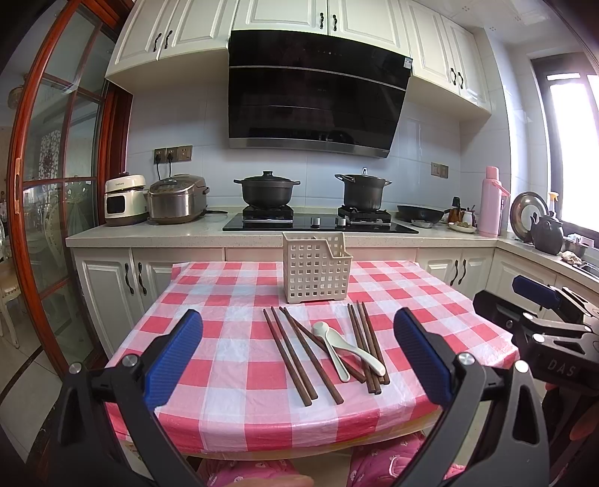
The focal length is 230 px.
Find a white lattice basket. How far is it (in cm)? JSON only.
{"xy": [317, 262], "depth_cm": 49.3}
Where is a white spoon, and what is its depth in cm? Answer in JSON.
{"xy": [321, 328], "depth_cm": 38.0}
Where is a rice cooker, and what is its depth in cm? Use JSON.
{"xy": [125, 206], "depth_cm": 84.7}
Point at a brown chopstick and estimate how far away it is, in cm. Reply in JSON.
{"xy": [306, 399], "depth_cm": 25.0}
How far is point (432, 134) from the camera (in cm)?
131.4
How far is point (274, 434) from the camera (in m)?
0.206
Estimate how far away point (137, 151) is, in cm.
110.3
